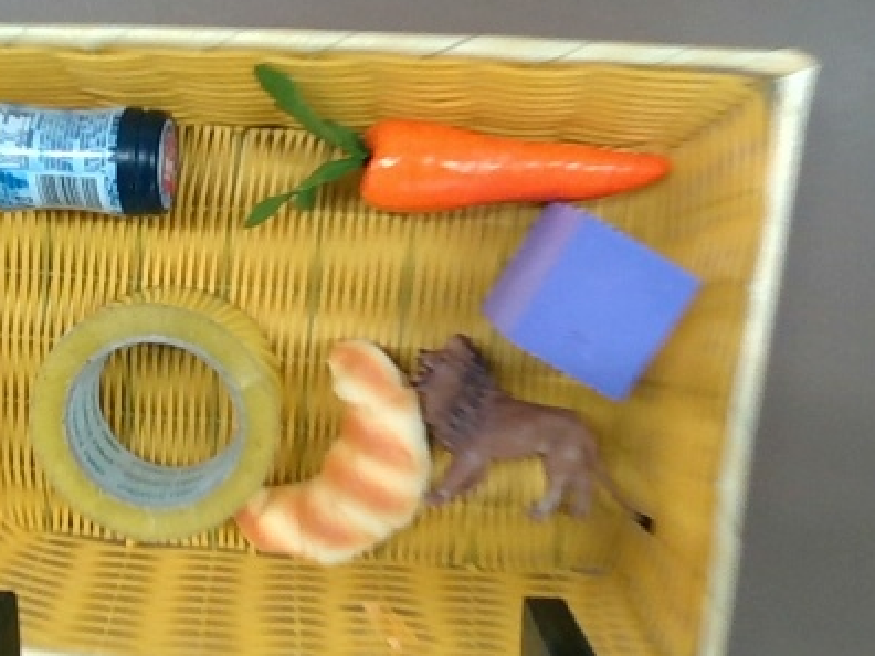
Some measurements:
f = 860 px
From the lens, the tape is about 38.1 cm away.
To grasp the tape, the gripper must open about 11.2 cm.
